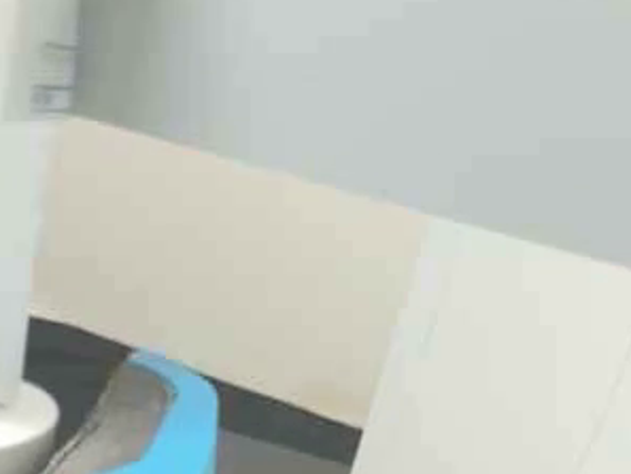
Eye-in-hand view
1. Estimate the distance between the camera and the surface at column 406, row 49. Measure in centimeters. Leave out the unit.
14.4
2. How far is the surface at column 198, row 56 to the surface at column 406, row 49? Measure in centimeters. Leave out the unit.
3.4
3. How far away does the surface at column 302, row 347 sit from the point where this was shot? Measure in centimeters. Leave out the unit.
104.5
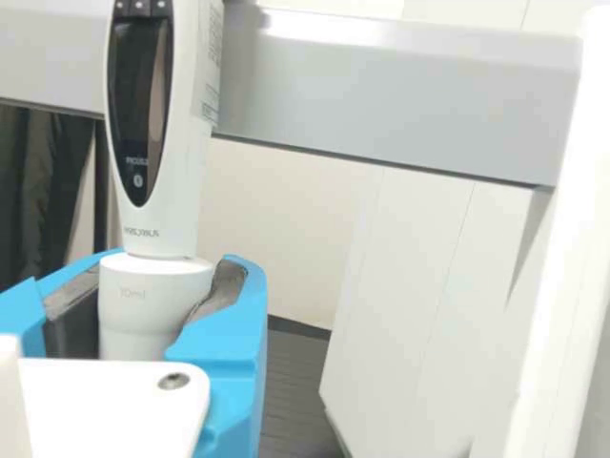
4. Estimate the distance between the camera and the surface at column 323, row 45. Measure in centimeters. Leave out the unit.
15.0
5. How far is the surface at column 108, row 216 to the surface at column 506, row 254? Measure in centimeters. Leave out the unit.
100.3
6. How far away does the surface at column 230, row 182 sit from the point where this was shot? Measure in centimeters. Leave out the unit.
100.6
